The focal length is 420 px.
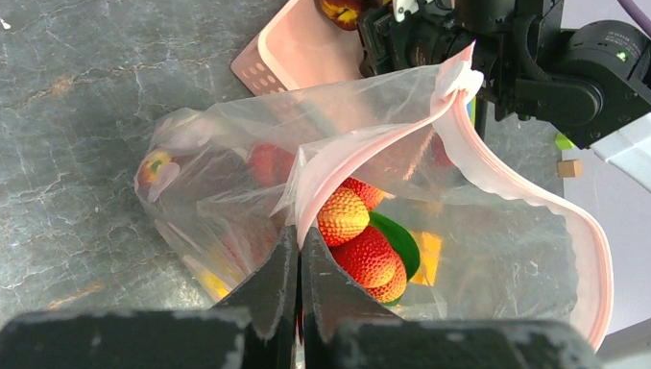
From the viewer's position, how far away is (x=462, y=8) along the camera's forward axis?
1.039 feet

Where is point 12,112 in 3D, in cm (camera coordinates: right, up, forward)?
(-24.2, 5.5, 30.6)

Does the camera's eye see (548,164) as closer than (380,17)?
No

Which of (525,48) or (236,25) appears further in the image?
(236,25)

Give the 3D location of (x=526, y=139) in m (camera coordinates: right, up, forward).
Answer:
(0.353, 0.079, 0.744)

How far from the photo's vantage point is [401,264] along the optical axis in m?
0.272

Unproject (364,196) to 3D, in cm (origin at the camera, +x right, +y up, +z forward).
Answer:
(2.2, -0.7, 24.7)

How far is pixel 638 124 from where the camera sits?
0.289m

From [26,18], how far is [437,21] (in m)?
0.342

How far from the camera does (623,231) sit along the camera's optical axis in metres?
0.771

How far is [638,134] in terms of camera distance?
0.961 feet

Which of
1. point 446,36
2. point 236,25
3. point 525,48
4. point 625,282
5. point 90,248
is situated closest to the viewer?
point 525,48

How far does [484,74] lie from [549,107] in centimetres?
5.5

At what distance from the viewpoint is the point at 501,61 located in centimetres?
32.2

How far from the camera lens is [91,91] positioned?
1.113ft

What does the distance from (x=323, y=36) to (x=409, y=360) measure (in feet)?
1.581

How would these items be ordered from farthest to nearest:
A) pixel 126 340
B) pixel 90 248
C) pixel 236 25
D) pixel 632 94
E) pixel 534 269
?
1. pixel 236 25
2. pixel 90 248
3. pixel 632 94
4. pixel 534 269
5. pixel 126 340

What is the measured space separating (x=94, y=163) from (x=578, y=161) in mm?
813

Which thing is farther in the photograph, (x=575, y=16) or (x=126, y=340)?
(x=575, y=16)

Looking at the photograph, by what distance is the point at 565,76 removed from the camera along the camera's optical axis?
0.980 feet

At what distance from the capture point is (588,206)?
81.2 centimetres
